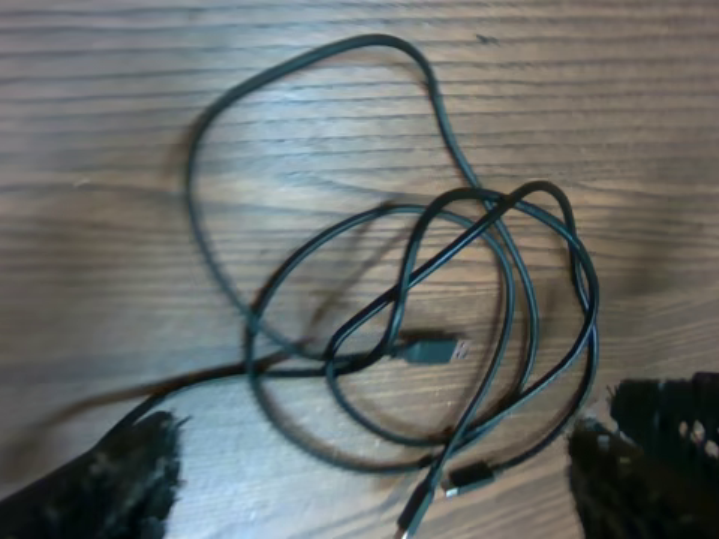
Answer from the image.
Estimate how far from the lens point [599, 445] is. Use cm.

Maybe 8.2 centimetres.

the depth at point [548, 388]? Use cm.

I'd estimate 27.3 centimetres.

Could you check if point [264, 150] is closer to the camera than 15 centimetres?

No

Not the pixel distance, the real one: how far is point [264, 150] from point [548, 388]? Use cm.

Close to 20.2 centimetres.

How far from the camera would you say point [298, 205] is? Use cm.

It's 20.8 centimetres away.

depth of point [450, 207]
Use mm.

Estimated at 229 millimetres.

